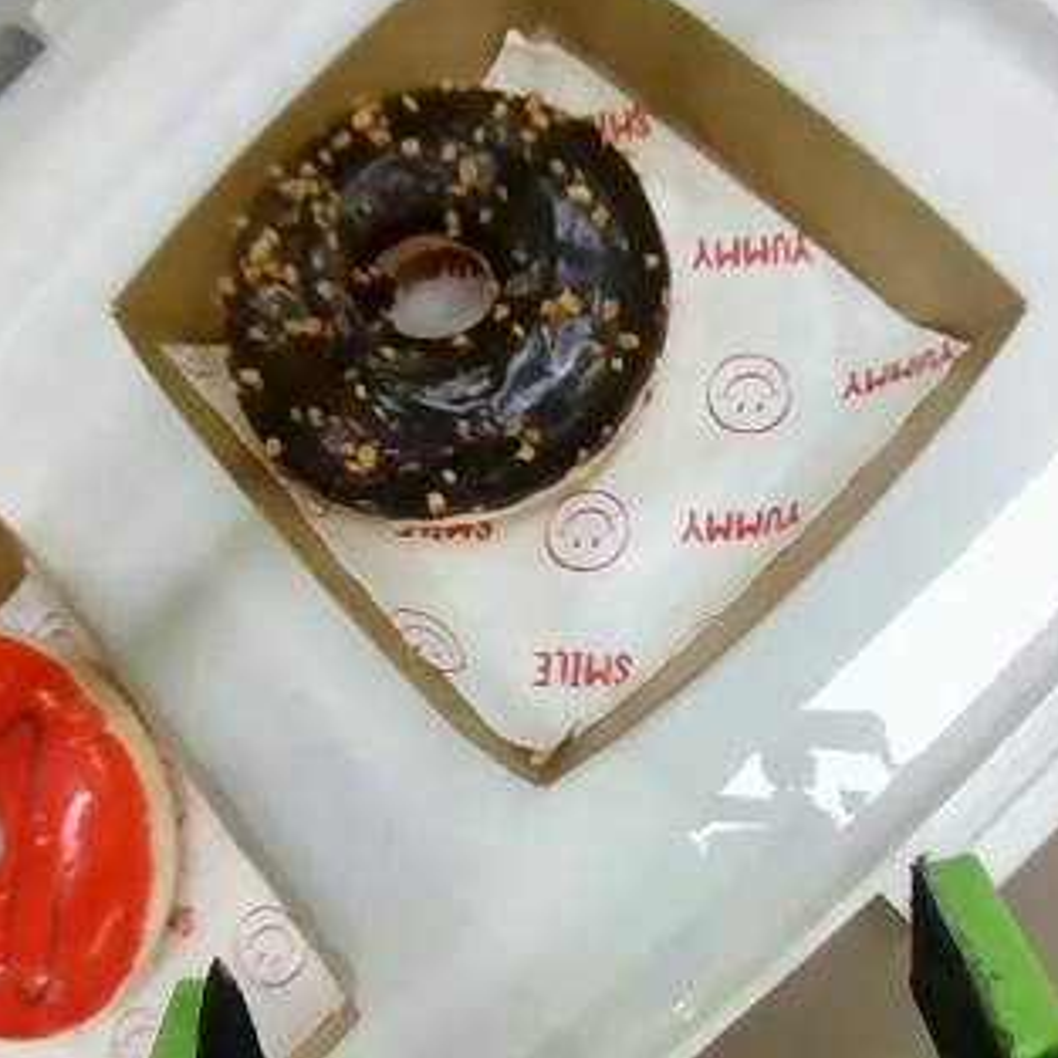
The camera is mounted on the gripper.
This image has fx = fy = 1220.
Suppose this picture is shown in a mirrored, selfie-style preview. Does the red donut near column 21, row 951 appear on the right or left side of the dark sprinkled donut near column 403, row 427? right
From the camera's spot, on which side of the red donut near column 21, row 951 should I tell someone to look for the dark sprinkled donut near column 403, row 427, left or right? right
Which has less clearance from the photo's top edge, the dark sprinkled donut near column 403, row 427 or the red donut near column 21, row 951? the dark sprinkled donut
